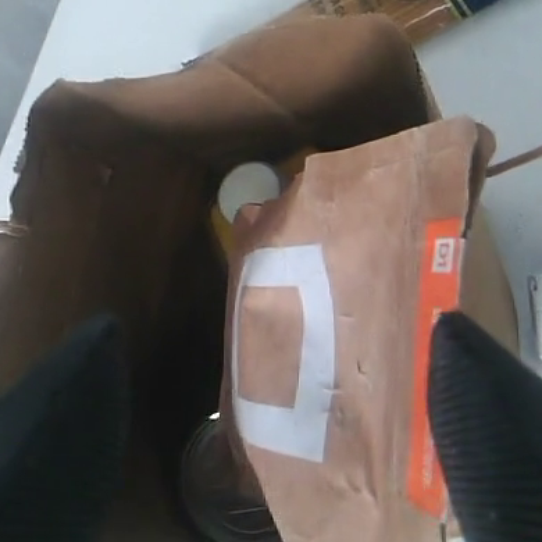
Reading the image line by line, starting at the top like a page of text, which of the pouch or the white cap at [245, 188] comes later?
the pouch
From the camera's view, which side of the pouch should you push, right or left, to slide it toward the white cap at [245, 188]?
right
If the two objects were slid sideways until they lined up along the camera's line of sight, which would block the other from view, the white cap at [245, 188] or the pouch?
the pouch
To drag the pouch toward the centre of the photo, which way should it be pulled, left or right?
left
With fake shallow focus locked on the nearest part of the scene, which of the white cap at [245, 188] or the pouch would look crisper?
the pouch
